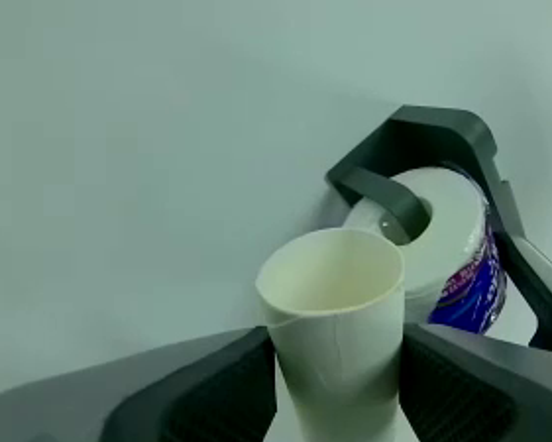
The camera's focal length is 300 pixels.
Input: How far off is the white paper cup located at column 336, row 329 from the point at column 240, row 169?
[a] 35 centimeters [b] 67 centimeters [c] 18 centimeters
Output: c
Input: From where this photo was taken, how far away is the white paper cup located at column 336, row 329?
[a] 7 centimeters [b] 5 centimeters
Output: a
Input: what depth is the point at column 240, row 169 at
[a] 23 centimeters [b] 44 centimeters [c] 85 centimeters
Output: a
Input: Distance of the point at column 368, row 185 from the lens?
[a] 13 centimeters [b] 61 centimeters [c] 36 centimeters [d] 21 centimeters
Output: d
